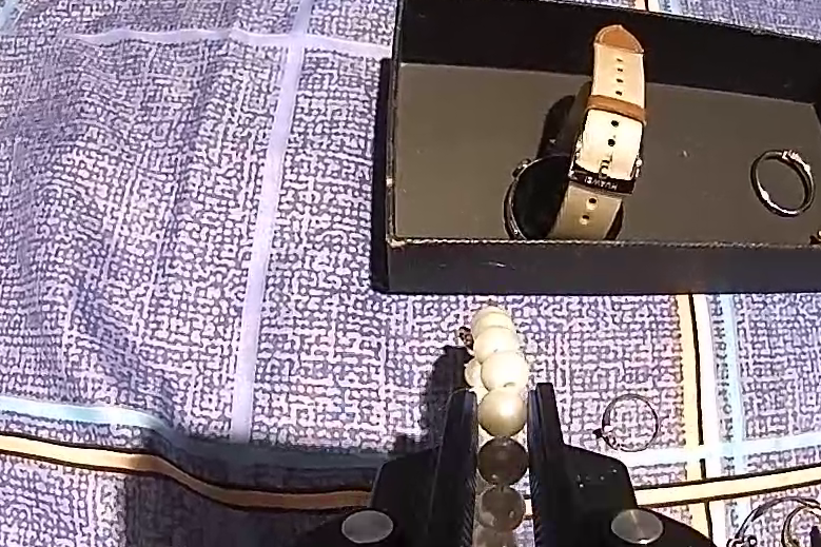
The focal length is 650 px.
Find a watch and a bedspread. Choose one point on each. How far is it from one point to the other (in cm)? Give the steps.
Watch: pixel (608, 122), depth ≈ 17.9 cm
Bedspread: pixel (104, 323), depth ≈ 17.7 cm
Gap across the image ≈ 16.8 cm
Depth gap = 17.9 − 17.7 = 0.2 cm
Total distance = √(gap across the image² + depth gap²) = √(16.8² + 0.2²) = 16.8 cm
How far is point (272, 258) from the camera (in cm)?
20.1
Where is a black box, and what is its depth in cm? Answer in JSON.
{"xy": [473, 79], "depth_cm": 24.7}
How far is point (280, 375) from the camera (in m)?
0.186
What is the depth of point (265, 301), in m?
0.196
